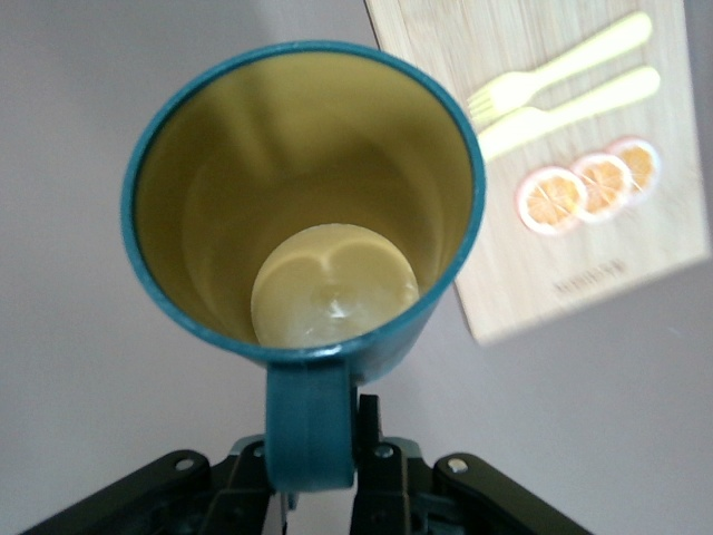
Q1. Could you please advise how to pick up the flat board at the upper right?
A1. Please grip it by one of its thin edges and keep it level while lifting.

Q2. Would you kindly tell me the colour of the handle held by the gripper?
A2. The handle is teal blue.

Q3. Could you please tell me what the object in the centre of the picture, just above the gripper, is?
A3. A mug with a handle.

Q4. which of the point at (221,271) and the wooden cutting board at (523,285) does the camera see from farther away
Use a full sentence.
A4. Between the point at (221,271) and the wooden cutting board at (523,285), the object deeper in the scene is the wooden cutting board at (523,285).

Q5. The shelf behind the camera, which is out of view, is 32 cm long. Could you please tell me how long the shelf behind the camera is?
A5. The shelf is 32 cm long.

